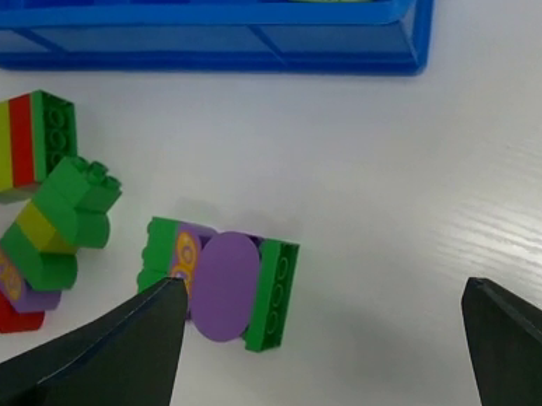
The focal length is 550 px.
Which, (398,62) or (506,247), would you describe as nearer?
(506,247)

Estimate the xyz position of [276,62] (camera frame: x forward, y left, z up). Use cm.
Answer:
(34.6, -0.4, 8.8)

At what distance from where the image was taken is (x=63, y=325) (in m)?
0.40

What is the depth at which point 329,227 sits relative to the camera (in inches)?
12.96

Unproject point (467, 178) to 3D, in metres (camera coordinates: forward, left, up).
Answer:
(0.301, -0.110, 0.014)

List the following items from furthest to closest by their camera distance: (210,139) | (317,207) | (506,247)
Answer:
(210,139) → (317,207) → (506,247)

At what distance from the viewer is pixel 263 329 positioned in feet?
1.00

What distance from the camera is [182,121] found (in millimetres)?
381

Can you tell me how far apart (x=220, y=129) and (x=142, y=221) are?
8.2 cm

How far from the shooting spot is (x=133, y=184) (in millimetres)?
390

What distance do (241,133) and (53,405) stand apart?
29.0cm

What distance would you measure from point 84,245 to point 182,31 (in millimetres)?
153

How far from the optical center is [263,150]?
354mm

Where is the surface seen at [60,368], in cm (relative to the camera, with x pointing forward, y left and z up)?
(8.9, 3.2, -2.6)

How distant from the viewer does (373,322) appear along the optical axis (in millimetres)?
311

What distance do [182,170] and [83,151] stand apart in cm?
8.4

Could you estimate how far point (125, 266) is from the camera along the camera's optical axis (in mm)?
383

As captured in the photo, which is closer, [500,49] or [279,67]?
[500,49]

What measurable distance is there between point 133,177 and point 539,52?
10.63 inches

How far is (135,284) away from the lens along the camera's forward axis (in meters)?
0.38

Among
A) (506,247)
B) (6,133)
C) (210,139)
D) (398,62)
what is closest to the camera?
(506,247)

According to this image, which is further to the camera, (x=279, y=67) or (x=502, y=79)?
(x=279, y=67)

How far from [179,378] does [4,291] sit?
13.0cm
